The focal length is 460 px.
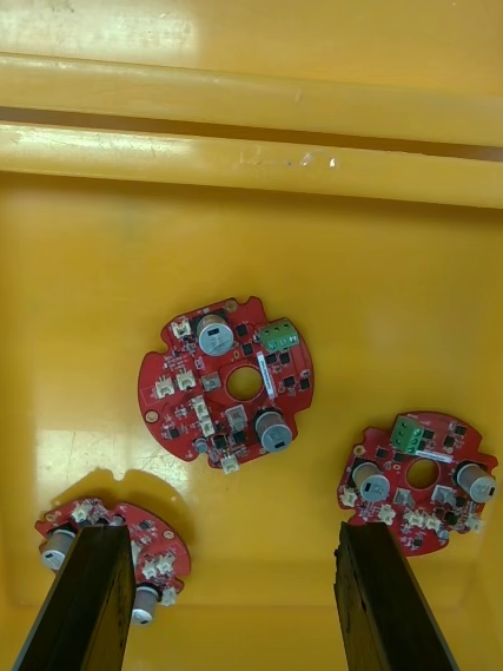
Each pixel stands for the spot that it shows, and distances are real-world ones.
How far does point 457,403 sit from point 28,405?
23.6cm

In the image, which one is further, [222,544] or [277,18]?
[222,544]

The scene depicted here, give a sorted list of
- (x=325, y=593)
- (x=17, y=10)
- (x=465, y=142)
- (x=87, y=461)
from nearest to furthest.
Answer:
(x=465, y=142) → (x=17, y=10) → (x=87, y=461) → (x=325, y=593)

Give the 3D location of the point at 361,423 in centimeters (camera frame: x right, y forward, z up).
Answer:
(6.1, 26.4, -5.0)

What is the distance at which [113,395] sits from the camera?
24.6 cm

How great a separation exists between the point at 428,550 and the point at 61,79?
0.303m

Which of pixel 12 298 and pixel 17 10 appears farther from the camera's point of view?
pixel 12 298

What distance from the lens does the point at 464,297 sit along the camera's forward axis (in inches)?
9.48

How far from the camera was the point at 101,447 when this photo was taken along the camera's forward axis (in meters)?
0.257

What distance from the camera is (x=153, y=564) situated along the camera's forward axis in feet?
0.894

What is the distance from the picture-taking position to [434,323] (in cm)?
24.5

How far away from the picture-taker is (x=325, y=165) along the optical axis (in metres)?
0.150

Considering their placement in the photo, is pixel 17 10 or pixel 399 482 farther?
pixel 399 482

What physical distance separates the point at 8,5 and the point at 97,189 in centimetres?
7.8

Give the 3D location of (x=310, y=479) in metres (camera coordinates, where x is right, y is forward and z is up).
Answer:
(0.034, 0.275, -0.084)

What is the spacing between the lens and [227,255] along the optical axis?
8.79 inches

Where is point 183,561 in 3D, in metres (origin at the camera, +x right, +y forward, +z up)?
(-0.040, 0.274, -0.133)

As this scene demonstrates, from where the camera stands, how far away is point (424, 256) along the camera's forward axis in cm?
23.1

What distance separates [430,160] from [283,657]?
0.294 metres

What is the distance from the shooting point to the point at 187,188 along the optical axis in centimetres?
21.0

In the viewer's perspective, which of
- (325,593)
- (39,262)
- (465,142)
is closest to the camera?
(465,142)
